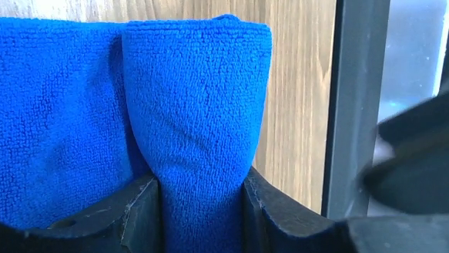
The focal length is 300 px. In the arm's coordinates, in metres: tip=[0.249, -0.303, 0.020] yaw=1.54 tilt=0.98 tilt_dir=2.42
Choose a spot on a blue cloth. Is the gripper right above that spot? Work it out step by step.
Blue cloth: pixel (53, 89)
Going straight down, the gripper lands at: (180, 158)
Offset right in the picture ~ -0.062 m
Offset up in the picture ~ 0.040 m
Picture right, in the arm's axes = (cos(yaw), sin(yaw)) = (cos(1.54), sin(1.54)) = (0.031, 1.000)
Picture up, in the arm's axes = (-sin(yaw), cos(yaw)) = (-1.000, 0.031)
Move = offset right * picture right + offset up * picture up = -0.062 * (0.031, 1.000) + 0.040 * (-1.000, 0.031) = (-0.042, -0.061) m
Goal = tip + move = (0.249, -0.303) + (-0.042, -0.061) = (0.207, -0.364) m
Length of the move = sqrt((-0.042)**2 + (-0.061)**2) = 0.074 m
Lined up (within 0.02 m)? 0.074 >= 0.02, so no
